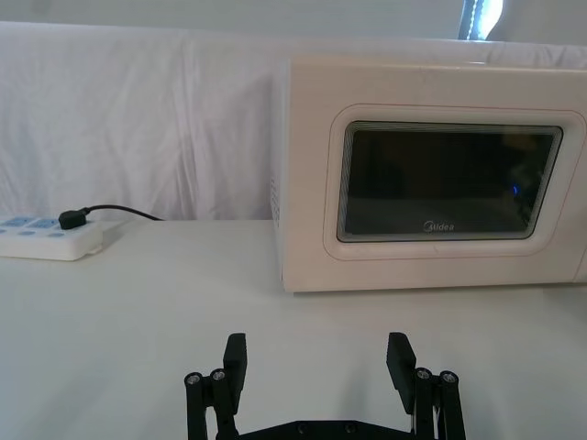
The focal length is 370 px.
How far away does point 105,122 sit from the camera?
0.60 meters

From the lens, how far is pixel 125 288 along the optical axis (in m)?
0.42

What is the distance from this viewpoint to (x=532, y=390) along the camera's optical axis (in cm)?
29.6

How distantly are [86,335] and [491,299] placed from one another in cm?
43.1

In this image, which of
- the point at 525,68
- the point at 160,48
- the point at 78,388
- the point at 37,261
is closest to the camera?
the point at 78,388

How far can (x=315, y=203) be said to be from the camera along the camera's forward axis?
360 millimetres

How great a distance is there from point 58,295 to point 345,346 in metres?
0.32

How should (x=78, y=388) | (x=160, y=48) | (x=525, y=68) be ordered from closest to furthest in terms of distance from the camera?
(x=78, y=388) < (x=525, y=68) < (x=160, y=48)

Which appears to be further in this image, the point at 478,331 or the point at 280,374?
the point at 478,331

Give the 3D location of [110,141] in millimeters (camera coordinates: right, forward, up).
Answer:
(-316, 614, 133)

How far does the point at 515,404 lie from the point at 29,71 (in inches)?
29.82

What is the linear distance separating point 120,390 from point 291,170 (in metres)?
0.23

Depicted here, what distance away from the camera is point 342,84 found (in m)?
0.32

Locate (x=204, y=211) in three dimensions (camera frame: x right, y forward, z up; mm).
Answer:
(-170, 679, 16)

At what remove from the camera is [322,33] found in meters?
0.82

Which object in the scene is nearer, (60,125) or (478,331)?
(478,331)

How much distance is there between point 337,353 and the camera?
12.98 inches

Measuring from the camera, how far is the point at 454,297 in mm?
418

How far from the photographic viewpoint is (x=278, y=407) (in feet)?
0.90

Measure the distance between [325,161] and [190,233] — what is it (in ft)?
1.01

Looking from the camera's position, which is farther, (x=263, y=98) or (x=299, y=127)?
(x=263, y=98)

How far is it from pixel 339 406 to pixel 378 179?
0.686 feet

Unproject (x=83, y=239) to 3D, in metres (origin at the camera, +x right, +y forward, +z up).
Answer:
(-0.287, 0.486, -0.027)
